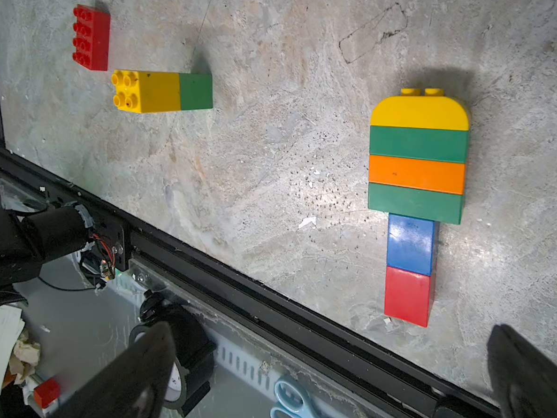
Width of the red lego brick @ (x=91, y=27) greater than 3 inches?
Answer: no
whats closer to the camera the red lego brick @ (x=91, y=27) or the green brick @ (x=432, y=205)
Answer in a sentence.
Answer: The green brick sits closer.
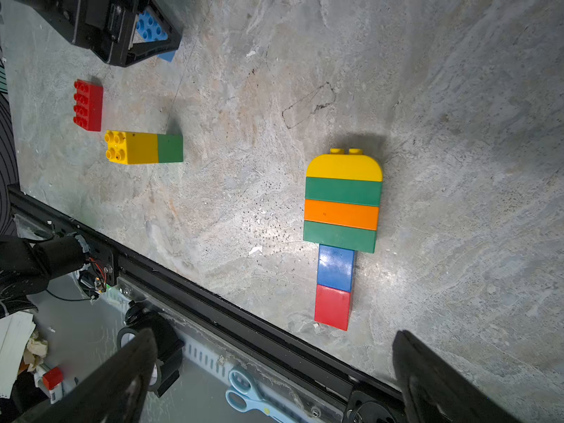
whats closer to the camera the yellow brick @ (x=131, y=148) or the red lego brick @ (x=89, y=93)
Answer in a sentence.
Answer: The yellow brick sits closer.
